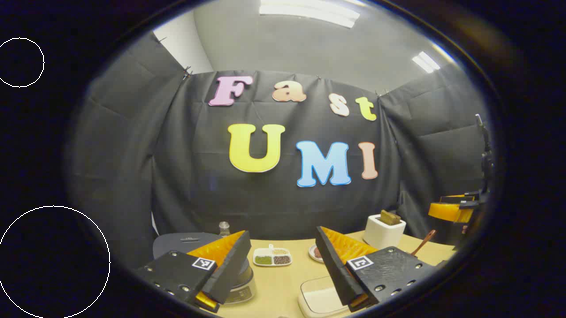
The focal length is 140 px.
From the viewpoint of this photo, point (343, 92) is 100 cm away.
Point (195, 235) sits 31 cm from the camera.
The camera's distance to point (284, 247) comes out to 60 cm.
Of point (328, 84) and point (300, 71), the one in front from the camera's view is point (328, 84).
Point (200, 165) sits 75 cm from the camera.
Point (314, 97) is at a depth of 96 cm.
